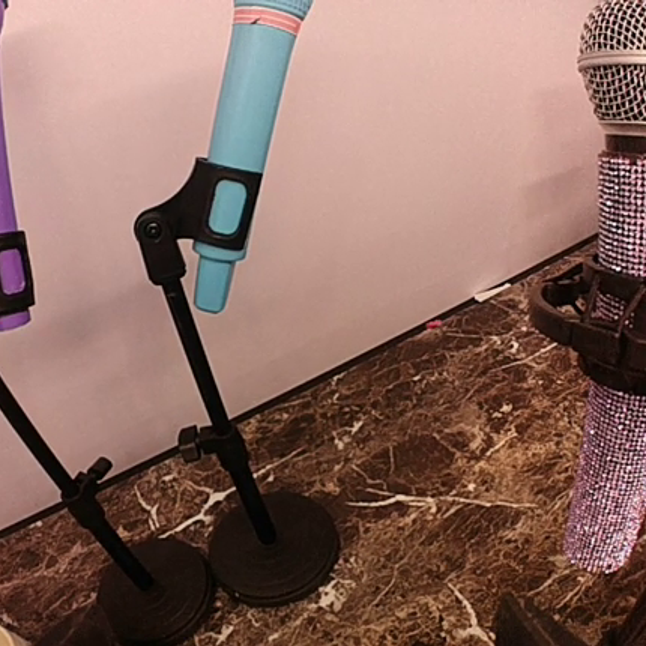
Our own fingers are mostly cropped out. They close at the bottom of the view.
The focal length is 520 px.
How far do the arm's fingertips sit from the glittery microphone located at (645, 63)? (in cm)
Estimated at 18.2 centimetres.
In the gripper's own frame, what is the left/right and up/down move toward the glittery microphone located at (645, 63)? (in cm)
You'd move 10.6 centimetres to the right and 12.5 centimetres up.
